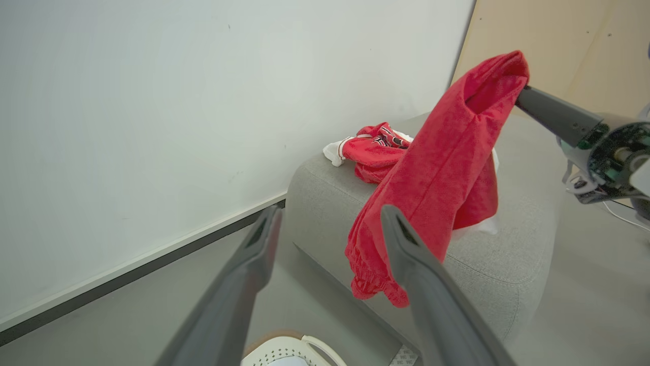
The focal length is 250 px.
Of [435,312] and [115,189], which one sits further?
[115,189]

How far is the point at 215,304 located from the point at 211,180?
727 mm

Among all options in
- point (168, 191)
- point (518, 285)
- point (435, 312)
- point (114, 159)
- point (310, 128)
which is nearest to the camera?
point (435, 312)

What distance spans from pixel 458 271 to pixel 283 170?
66.3 centimetres

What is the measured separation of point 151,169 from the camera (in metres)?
0.589

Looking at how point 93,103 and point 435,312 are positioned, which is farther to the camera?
point 93,103

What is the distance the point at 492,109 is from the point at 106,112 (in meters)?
0.651

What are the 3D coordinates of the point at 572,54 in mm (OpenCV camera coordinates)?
(1238, -702, 1165)

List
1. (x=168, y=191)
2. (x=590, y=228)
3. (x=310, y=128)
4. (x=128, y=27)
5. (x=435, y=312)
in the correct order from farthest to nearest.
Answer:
(x=590, y=228) > (x=310, y=128) > (x=168, y=191) > (x=128, y=27) > (x=435, y=312)

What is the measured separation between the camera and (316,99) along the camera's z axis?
865mm

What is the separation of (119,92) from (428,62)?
1369 mm

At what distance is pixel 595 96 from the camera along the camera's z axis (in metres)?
1.159

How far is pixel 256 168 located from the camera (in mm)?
817

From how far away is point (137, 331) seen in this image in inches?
22.32

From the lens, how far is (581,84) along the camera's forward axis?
118.2 cm

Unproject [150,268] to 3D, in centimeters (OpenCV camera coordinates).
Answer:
(-50.1, 21.3, 69.2)

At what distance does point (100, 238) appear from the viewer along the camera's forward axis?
57.1cm

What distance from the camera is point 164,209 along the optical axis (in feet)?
2.151

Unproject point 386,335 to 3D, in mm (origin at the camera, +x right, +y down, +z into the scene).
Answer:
(154, 355, 615)

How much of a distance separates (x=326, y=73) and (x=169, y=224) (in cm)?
68.7

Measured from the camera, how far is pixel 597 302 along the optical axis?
73.1 cm

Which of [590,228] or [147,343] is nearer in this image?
[147,343]

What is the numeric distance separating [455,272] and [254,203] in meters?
0.673
